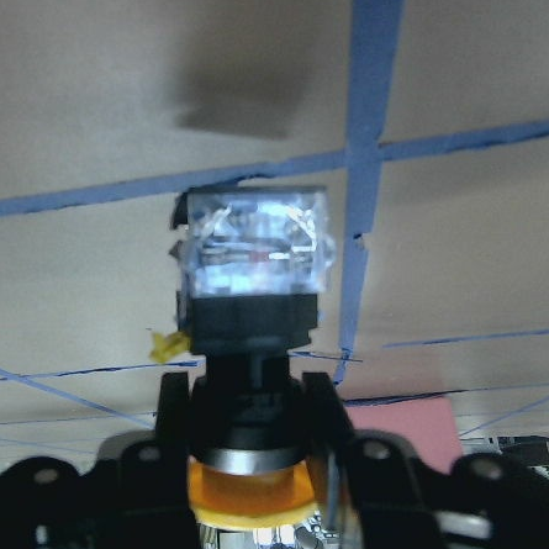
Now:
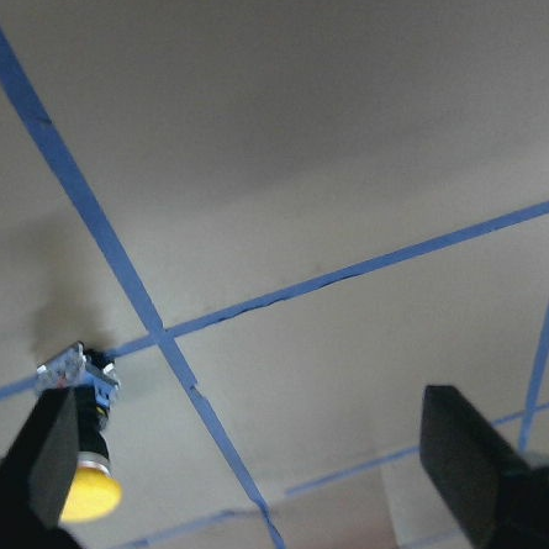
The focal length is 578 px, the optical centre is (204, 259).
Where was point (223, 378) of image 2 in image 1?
[410, 229]
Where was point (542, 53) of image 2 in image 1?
out of view
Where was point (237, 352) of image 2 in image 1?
[459, 199]
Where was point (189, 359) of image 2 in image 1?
[381, 199]
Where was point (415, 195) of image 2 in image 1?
out of view
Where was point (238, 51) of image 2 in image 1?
out of view
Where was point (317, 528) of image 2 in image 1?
[388, 374]
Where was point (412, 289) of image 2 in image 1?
out of view
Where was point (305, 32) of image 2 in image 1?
out of view
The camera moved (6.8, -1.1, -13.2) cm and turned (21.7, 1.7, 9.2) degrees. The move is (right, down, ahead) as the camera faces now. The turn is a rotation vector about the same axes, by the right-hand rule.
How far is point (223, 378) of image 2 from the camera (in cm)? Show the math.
Same point in image 1: (410, 229)
Lens distortion: small
Without the rotation = (410, 229) rotated by (-21.7, -1.7, -9.2) degrees = (410, 420)
Parallax in x = 410 − 223 = 187 px
Pixels from centre = 410 − 204 = 206 px
Depth = (focal length × move right − pixels from centre × move ahead) / parallax = (578 × 6.8 − 206 × (-13.2)) / 187 = (3930.4 − (-2719.2)) / 187 = 6649.6 / 187 = 35.6 cm
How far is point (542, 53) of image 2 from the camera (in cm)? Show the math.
Same point in image 1: out of view, so can't triangulate
Depth ≈ 22.2 cm
